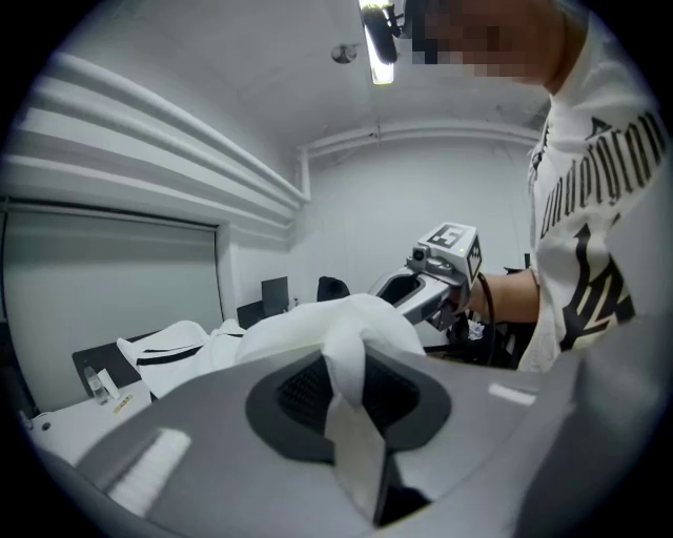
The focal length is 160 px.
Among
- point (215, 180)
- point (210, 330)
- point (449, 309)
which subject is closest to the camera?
point (449, 309)

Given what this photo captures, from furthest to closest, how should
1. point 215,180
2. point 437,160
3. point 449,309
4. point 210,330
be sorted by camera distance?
point 437,160 > point 210,330 > point 215,180 > point 449,309

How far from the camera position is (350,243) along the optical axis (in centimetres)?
196.5

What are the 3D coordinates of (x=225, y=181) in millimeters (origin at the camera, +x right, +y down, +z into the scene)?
(-935, -726, 1075)

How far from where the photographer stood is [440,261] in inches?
8.25

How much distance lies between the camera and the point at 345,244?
1.985 metres

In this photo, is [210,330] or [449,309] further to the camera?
[210,330]

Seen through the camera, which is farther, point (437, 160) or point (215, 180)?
point (437, 160)

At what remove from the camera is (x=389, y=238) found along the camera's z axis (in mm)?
1830

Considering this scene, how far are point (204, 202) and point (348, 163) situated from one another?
69.81 inches

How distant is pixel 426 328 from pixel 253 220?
235.5cm

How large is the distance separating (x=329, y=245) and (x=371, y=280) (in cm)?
69.6

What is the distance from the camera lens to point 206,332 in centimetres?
110.4

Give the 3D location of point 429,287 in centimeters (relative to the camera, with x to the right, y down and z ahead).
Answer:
(12.0, 2.6, 18.9)

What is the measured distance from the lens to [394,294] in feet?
0.794

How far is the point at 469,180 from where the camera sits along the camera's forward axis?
4.909 feet

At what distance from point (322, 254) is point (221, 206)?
128.2cm

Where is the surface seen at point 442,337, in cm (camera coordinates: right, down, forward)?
(130.3, 87.6, 167.2)

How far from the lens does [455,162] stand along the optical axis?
152.9 cm

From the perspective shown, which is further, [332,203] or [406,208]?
[332,203]

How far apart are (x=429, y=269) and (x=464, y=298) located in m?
0.070

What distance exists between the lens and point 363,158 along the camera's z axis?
1.873m

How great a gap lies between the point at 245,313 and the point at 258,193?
3.906 ft
